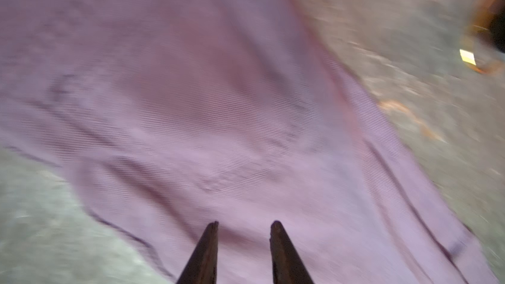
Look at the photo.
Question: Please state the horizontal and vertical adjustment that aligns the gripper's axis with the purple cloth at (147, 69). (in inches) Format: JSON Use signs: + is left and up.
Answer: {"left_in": 2.6, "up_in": 2.1}

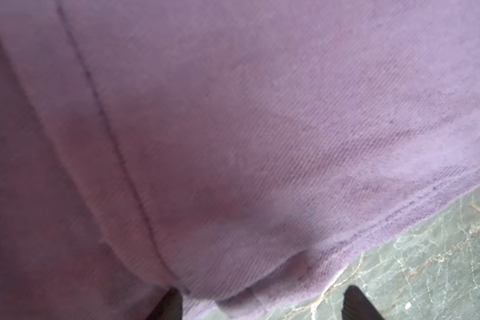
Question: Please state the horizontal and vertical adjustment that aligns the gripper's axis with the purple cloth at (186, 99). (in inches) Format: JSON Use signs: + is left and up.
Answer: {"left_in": 0.8, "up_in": 2.5}

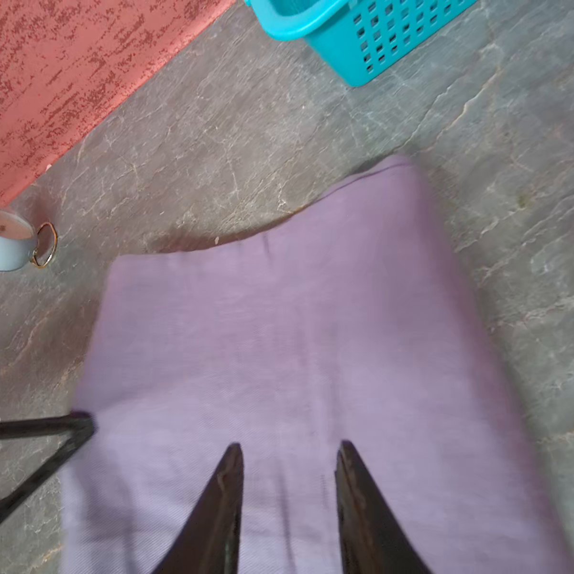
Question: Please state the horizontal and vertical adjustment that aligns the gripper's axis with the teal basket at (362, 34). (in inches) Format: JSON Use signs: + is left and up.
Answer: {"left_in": -2.3, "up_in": 5.1}

